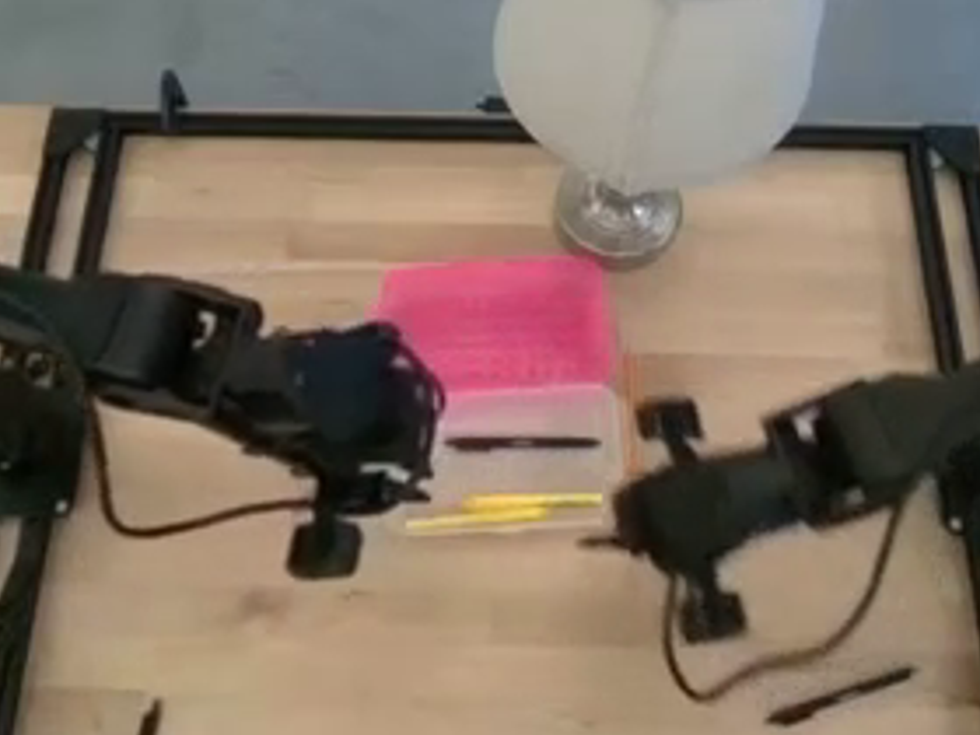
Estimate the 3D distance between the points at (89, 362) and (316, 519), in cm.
18.6
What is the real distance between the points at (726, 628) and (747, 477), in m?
0.169
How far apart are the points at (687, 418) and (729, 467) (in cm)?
17.0
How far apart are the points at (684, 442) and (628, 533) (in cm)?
10.3
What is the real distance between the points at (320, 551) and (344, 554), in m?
0.018
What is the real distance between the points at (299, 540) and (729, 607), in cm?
31.3
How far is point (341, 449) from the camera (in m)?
0.710
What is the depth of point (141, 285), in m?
0.651
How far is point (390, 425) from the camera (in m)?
0.700
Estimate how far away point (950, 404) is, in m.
0.685
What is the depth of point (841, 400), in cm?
70.1
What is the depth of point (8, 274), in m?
0.651
